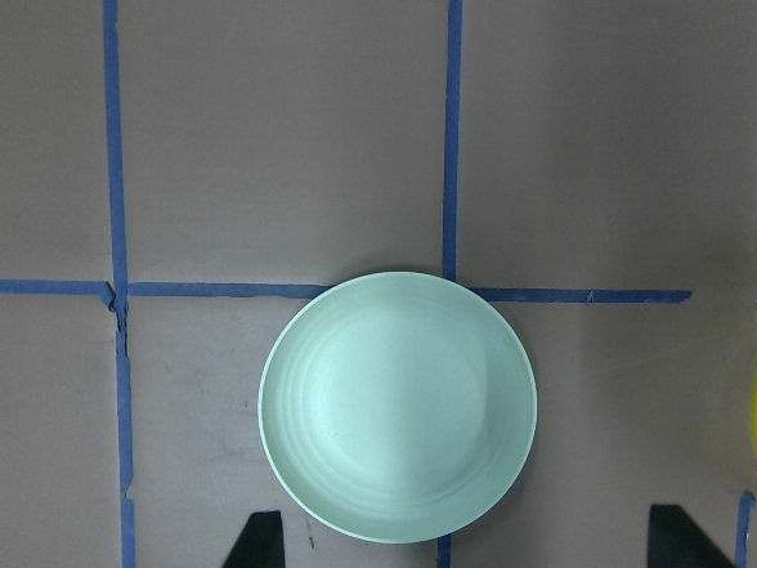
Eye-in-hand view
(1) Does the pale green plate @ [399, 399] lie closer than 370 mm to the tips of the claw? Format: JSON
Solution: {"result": true}
